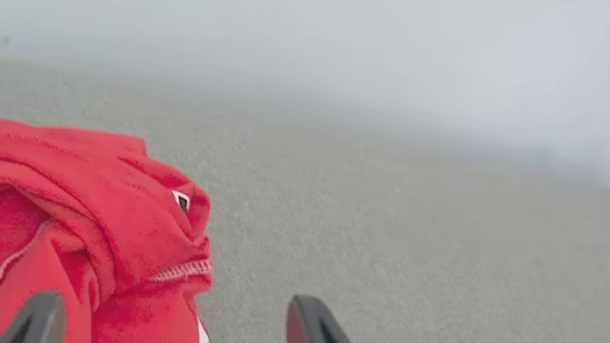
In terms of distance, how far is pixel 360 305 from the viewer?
38.6 centimetres

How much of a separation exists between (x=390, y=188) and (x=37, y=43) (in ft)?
1.151

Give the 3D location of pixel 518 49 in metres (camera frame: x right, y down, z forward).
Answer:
(0.196, -0.111, 0.615)

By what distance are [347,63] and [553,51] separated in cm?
19.4

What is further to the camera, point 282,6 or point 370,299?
point 282,6

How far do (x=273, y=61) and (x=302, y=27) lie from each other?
0.139 ft

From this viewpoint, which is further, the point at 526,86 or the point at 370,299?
the point at 526,86

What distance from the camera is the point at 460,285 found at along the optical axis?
44.7 cm

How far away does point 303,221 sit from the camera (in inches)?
15.87

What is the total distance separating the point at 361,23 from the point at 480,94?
160 millimetres

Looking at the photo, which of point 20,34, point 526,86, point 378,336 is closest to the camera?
point 378,336

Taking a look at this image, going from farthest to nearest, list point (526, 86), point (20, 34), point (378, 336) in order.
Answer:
point (526, 86)
point (20, 34)
point (378, 336)

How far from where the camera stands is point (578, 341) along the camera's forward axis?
467mm

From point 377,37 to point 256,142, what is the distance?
0.218 m

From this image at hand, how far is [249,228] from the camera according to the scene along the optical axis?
371mm

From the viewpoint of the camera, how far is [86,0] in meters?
0.508

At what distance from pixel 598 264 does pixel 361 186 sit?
0.749ft

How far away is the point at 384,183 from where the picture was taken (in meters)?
0.468

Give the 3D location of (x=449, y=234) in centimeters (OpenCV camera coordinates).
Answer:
(10.9, 5.0, 47.0)

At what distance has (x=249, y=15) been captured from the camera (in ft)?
1.795

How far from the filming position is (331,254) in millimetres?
402

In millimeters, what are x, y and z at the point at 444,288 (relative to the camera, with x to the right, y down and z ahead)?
(100, 87, 436)
